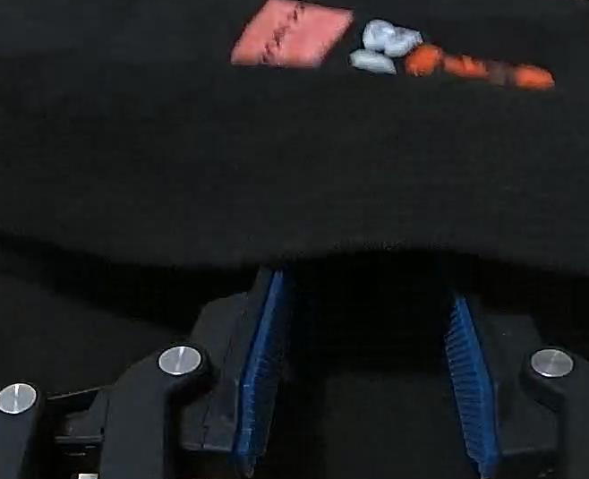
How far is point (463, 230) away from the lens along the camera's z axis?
0.324 ft

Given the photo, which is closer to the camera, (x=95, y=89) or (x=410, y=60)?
(x=95, y=89)

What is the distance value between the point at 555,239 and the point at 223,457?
0.229 ft

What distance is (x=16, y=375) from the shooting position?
0.15 meters

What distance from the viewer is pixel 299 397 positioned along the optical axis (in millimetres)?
132

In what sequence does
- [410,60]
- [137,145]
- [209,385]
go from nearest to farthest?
[209,385] < [137,145] < [410,60]

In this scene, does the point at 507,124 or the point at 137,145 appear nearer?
the point at 507,124

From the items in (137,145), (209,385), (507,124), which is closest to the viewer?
(209,385)

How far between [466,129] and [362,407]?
0.225ft

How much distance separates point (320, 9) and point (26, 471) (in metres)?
0.20

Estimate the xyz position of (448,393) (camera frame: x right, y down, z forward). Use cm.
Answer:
(3.5, 3.7, 12.3)

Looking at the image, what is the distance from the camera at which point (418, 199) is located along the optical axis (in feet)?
0.34

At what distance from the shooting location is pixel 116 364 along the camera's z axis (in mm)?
147

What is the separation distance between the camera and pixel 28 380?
5.86 inches

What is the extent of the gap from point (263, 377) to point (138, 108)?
87mm

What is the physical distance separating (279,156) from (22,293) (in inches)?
4.14

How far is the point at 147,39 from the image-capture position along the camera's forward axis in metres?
0.23

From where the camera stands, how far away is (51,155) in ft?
0.50

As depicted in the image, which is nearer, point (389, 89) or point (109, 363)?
point (389, 89)

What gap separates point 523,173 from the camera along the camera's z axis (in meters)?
0.10

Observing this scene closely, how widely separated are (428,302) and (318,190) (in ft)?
0.14

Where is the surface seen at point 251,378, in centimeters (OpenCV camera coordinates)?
(-0.7, 2.1, 8.2)

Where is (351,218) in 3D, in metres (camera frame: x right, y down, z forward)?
(0.011, -0.004, 0.106)
